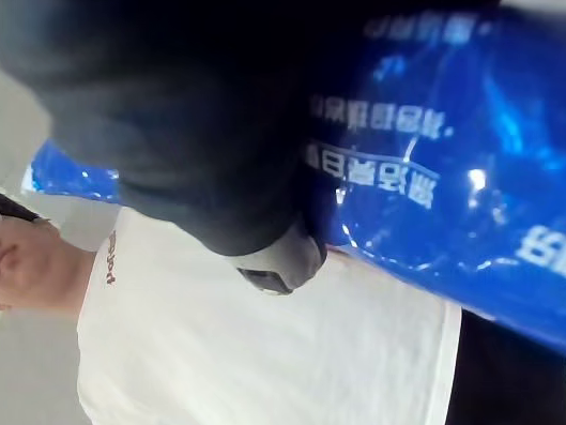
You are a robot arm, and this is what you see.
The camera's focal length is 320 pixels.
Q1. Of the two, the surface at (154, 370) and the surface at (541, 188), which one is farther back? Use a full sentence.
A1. Between the surface at (154, 370) and the surface at (541, 188), the more distant from the lens is the surface at (154, 370).

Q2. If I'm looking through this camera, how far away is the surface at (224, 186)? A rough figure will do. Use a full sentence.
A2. The picture puts the surface at (224, 186) at a depth of 6 centimetres.

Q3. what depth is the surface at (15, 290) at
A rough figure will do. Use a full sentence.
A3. The range from the camera to the surface at (15, 290) is 48 centimetres.

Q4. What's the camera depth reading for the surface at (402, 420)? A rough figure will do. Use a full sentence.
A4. By my estimate, the surface at (402, 420) is 31 centimetres from the camera.

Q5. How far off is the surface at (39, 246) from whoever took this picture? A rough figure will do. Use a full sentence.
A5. Along the camera's viewing axis, the surface at (39, 246) is 51 centimetres out.

